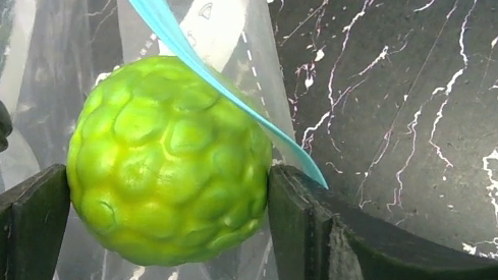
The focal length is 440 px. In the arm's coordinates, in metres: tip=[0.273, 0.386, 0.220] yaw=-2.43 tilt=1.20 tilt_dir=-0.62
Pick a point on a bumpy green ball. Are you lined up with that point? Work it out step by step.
Bumpy green ball: pixel (168, 162)
Spot straight below the gripper: (168, 173)
Offset right in the picture ≈ 0.014 m
Offset up in the picture ≈ 0.000 m
Picture right, in the arm's axes = (cos(yaw), sin(yaw)) = (cos(-2.43), sin(-2.43)) = (-0.757, -0.653)
Picture up, in the arm's axes = (-sin(yaw), cos(yaw)) = (0.653, -0.757)
Move = offset right × picture right + offset up × picture up = 0.014 × (-0.757, -0.653) + 0.000 × (0.653, -0.757) = (-0.011, -0.009) m
Target = tip + move = (0.273, 0.386) + (-0.011, -0.009) = (0.262, 0.377) m
Distance to move = √((-0.011)² + (-0.009)²) = 0.014 m
Lined up (within 0.02 m)? 0.014 < 0.02, so yes
